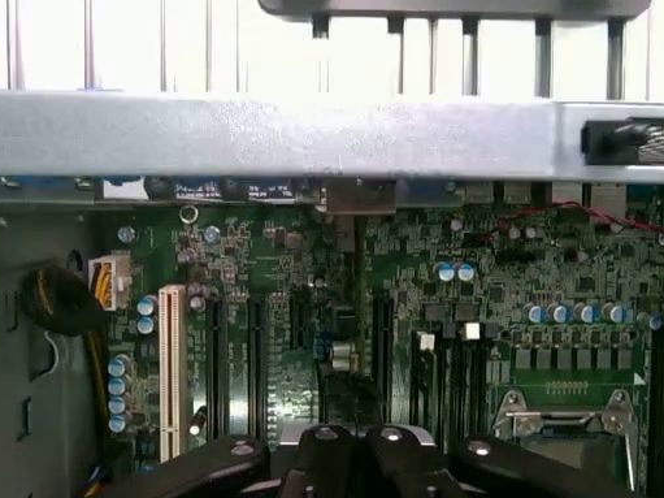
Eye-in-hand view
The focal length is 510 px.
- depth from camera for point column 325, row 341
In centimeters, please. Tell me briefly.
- In camera coordinates, point column 325, row 341 has a depth of 25.5 centimeters.
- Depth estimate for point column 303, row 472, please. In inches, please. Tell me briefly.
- The z-distance from the camera to point column 303, row 472 is 3.6 inches.
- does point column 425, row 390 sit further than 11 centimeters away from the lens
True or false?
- True
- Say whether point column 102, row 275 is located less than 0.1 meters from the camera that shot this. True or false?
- False
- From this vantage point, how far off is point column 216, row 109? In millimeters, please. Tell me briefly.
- Looking through the camera, point column 216, row 109 is about 99 millimeters away.
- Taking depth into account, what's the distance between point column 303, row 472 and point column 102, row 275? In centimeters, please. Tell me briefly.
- The 3D distance between point column 303, row 472 and point column 102, row 275 comes to 16.4 centimeters.
